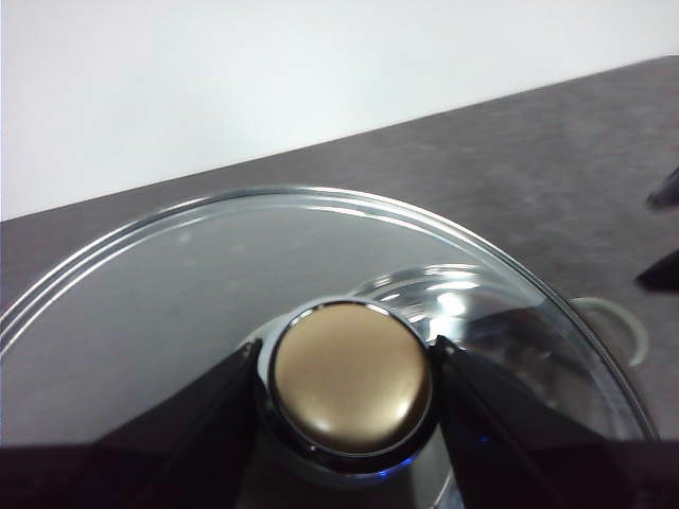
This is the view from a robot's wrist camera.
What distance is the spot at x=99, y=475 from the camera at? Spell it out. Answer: six centimetres
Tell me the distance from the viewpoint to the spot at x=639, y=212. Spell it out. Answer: sixty-eight centimetres
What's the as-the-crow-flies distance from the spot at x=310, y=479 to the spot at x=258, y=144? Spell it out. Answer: seventy-two centimetres
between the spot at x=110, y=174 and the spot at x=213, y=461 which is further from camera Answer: the spot at x=110, y=174
